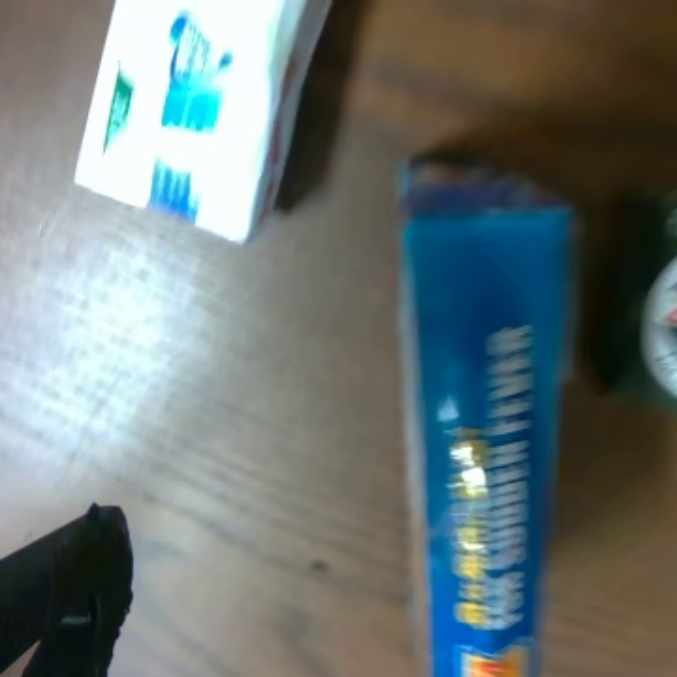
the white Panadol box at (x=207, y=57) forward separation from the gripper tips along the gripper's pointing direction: 9.3 cm
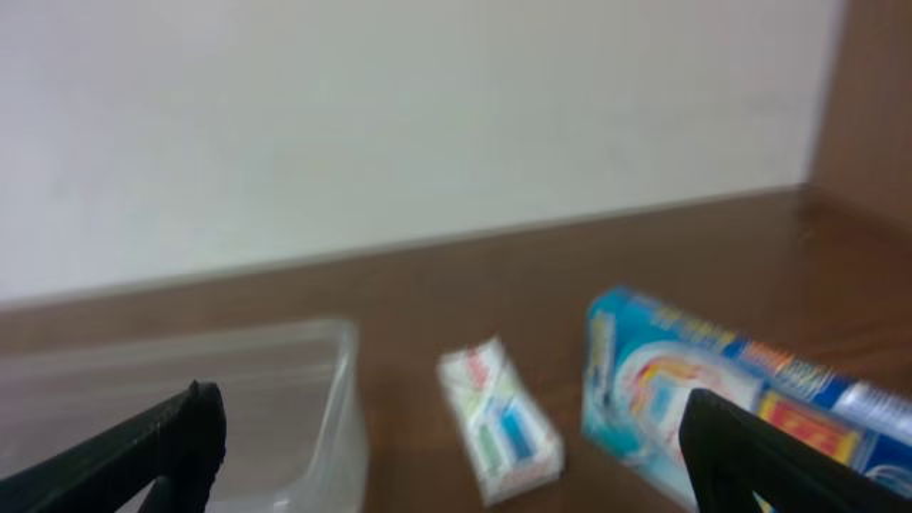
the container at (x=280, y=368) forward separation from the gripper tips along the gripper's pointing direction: 26.5 cm
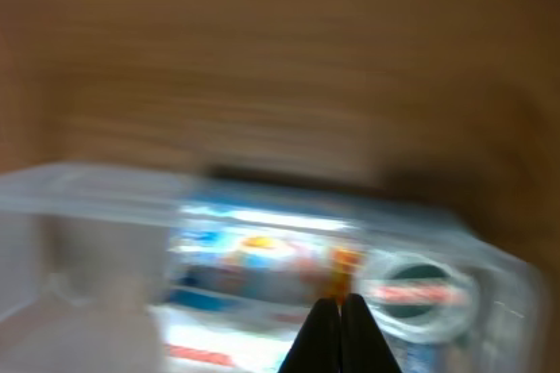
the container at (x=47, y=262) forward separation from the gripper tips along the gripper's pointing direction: 19.1 cm
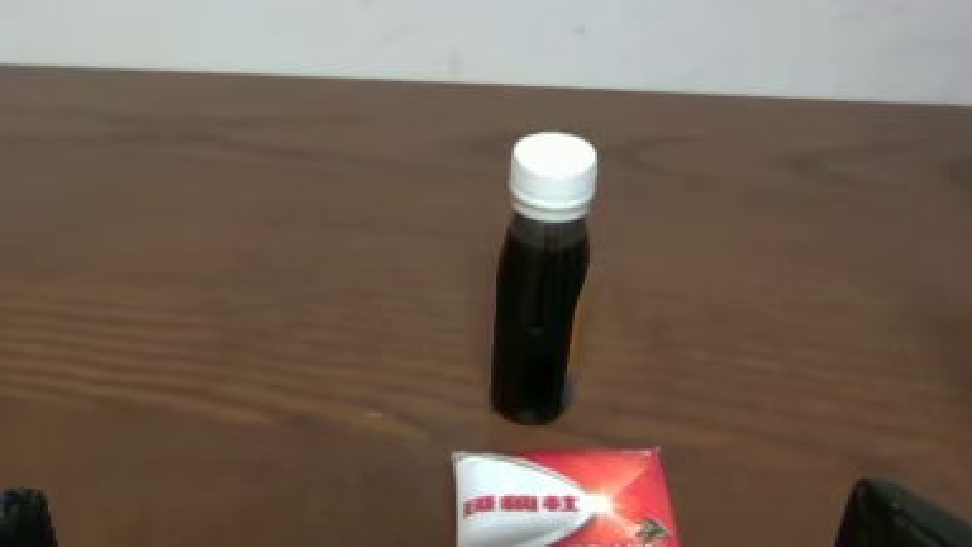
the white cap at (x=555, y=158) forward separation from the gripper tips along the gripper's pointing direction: 19.3 cm
